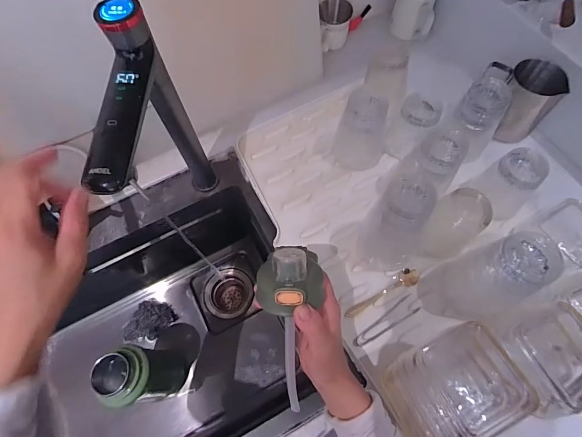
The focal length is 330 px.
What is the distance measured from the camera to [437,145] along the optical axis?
47.5cm

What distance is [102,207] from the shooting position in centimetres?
58.1

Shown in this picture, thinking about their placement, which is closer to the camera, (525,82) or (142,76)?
(142,76)

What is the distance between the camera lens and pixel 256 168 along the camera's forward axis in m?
0.591

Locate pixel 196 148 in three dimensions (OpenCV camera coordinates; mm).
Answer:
(-145, -106, 511)

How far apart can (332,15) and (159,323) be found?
70.8 cm

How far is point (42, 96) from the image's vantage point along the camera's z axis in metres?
0.574

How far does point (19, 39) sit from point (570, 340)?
84.8 cm

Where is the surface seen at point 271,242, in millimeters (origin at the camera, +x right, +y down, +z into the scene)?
(-31, 39, 539)

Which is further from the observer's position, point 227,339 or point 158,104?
point 227,339

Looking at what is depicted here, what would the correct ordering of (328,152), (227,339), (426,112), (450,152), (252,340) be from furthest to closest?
1. (227,339)
2. (252,340)
3. (328,152)
4. (426,112)
5. (450,152)

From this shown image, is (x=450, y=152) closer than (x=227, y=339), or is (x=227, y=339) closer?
(x=450, y=152)

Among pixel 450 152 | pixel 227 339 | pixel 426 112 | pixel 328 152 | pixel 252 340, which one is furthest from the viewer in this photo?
pixel 227 339

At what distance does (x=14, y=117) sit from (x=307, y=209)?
1.693 feet

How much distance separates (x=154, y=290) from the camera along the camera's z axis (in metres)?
0.738

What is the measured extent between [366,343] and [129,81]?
433 millimetres

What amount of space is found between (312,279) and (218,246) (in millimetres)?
478

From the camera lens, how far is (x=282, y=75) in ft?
2.037

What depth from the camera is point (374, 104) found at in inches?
19.89

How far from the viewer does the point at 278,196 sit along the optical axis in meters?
0.567

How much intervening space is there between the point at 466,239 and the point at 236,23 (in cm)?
51.0

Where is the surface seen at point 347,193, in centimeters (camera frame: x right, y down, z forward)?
(9.6, -4.3, 56.8)

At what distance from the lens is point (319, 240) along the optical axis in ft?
1.753
